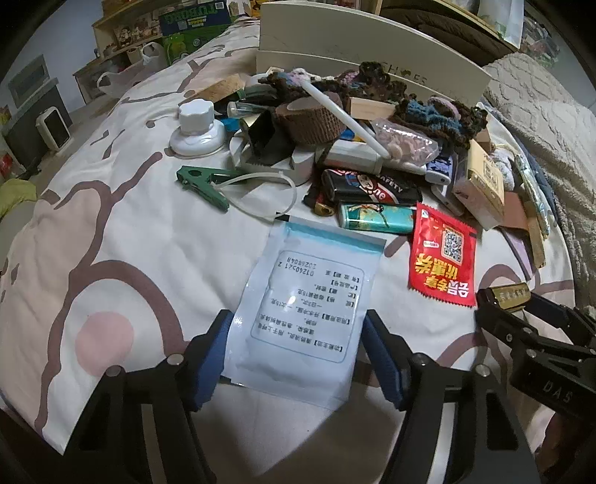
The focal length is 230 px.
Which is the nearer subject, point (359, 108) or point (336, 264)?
point (336, 264)

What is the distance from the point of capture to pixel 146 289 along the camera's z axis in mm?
107

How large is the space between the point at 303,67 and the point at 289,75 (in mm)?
120

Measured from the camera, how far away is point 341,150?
0.444 ft

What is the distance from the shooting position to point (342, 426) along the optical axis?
8.8cm

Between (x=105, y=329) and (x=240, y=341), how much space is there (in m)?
0.082

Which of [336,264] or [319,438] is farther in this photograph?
[336,264]

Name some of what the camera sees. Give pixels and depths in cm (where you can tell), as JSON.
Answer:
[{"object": "green clip", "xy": [201, 182], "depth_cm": 13.6}, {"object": "pale blue medicine sachet", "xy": [301, 309], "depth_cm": 11.1}, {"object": "teal lighter", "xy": [376, 220], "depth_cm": 13.8}, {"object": "white shoe box", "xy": [373, 56]}, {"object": "black lighter", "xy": [369, 186], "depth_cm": 14.0}]

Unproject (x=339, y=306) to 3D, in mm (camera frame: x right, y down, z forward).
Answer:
(22, 26, 114)

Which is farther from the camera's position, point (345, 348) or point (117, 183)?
point (117, 183)

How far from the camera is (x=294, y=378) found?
0.096 metres

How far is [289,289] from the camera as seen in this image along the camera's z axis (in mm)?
116

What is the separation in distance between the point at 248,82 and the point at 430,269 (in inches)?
8.72

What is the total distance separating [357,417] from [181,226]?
0.485ft

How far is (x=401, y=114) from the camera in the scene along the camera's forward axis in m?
0.144

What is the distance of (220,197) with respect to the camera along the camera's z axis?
136mm

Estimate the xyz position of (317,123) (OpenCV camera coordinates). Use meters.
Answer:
(0.013, -0.078, 0.120)

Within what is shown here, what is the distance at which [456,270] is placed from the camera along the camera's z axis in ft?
0.431
